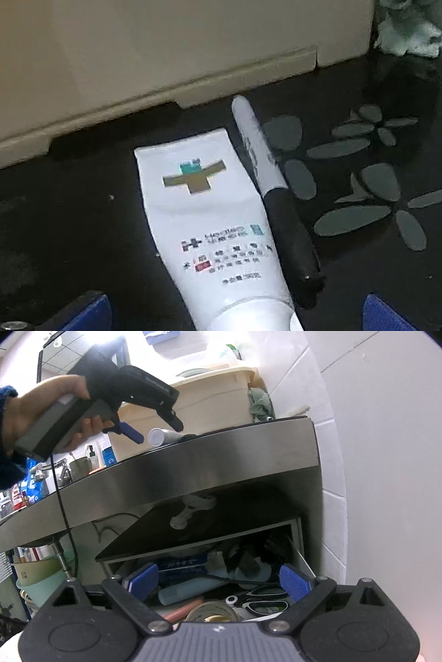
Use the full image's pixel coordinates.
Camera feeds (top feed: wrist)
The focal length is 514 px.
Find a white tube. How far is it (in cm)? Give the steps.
Position in the image: (223, 250)
Endpoints: (178, 290), (278, 256)
Size in the image = √((278 - 178)² + (290 - 256)²) = 106 px
Real size ≈ 3.6 cm
Distance = focal length × real size / size in the image = 514 × 3.6 / 106 = 17.5 cm
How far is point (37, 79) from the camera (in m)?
0.246
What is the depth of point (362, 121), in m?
0.276
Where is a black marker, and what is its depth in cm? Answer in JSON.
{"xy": [274, 195], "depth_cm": 22.3}
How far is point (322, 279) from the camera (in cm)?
19.1
